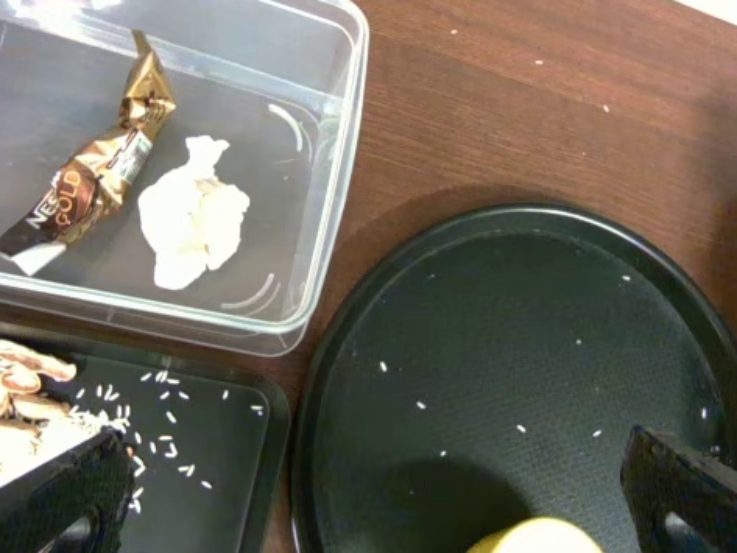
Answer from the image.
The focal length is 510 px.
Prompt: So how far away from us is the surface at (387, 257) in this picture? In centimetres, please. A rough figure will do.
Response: Roughly 35 centimetres.

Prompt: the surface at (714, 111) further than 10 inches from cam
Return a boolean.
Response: True

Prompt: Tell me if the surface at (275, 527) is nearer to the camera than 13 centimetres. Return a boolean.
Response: False

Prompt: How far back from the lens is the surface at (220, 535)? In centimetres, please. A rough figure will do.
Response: 30 centimetres or so.

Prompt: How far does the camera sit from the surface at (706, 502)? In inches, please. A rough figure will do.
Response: It's 3 inches away.

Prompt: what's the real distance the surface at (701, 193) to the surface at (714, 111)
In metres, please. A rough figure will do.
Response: I'd say 0.09 metres.

